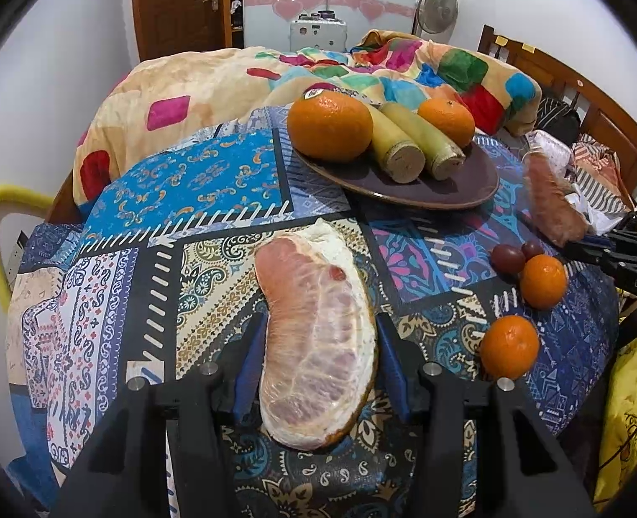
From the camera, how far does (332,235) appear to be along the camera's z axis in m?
0.14

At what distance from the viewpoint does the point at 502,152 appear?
25.9 cm

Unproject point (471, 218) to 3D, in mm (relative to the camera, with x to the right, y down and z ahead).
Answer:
(122, -32, 177)

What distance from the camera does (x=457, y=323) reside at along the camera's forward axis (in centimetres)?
12.5

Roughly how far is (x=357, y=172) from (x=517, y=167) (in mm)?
229

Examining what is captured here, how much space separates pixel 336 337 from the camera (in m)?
0.10

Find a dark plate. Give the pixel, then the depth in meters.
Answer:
(468, 185), 0.188 meters

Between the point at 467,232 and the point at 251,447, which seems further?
the point at 467,232

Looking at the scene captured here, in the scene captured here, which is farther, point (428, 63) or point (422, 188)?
point (428, 63)

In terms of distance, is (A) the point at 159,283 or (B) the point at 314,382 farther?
(A) the point at 159,283

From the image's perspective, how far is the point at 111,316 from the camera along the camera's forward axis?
12.2 cm

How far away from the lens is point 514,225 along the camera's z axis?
17.8 cm

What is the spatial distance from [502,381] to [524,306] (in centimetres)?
10.2

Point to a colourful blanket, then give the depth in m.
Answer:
(364, 77), 0.477 m

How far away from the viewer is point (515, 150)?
1.802 feet

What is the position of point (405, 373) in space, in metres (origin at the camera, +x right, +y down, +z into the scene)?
(0.028, 0.037, 0.075)

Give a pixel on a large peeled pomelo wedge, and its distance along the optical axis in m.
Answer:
(315, 340), 0.102 m

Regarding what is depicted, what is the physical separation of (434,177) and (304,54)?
95.0 centimetres

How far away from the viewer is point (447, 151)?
164 mm

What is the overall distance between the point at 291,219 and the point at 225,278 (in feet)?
0.20
